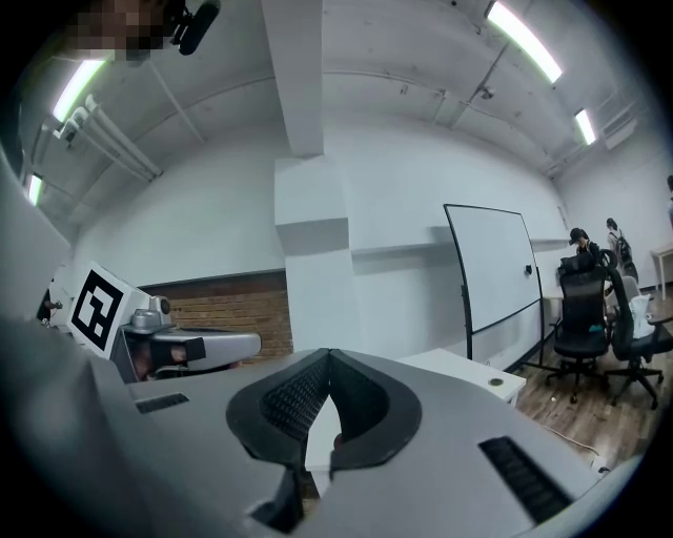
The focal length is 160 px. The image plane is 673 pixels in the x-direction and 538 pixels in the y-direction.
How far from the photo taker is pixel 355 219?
1041mm

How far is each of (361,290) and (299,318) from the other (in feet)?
1.556

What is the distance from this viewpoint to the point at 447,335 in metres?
1.076

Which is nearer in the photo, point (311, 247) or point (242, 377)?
point (242, 377)

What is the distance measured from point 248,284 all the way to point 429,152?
202.3 cm

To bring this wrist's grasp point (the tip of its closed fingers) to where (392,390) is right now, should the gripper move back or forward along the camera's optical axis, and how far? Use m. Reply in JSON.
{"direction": "back", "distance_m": 0.050}

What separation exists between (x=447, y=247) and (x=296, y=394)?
1513 mm

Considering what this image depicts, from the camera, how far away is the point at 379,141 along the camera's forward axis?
1.216m

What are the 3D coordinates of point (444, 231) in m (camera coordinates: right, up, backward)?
(0.830, 0.287, -1.055)

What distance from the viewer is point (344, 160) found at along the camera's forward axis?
3.762 feet

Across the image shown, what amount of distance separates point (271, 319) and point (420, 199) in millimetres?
1444

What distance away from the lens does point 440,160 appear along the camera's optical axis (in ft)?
3.994

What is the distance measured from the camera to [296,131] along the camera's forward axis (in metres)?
0.743

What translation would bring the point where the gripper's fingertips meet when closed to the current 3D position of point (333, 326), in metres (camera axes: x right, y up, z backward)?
(0.000, -0.276, -0.780)

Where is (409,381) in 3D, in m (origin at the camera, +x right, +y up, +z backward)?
(0.035, -0.053, -0.062)

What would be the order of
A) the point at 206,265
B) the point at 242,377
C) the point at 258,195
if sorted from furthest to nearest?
the point at 258,195
the point at 206,265
the point at 242,377

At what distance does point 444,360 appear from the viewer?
692 millimetres

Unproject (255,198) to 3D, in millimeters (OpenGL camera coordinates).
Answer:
(-605, 540, -1070)

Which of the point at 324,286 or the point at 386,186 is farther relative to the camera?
the point at 386,186

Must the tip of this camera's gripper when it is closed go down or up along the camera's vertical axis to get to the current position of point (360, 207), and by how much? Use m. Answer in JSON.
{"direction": "up", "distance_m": 0.485}

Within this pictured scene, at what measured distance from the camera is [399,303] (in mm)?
1107

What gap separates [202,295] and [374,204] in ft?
4.942

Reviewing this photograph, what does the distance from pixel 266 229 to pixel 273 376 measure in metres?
1.106

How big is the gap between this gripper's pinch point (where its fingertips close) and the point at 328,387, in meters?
0.032

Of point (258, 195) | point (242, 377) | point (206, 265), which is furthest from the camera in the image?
point (258, 195)

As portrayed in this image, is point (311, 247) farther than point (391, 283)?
No

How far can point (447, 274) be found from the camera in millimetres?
1154
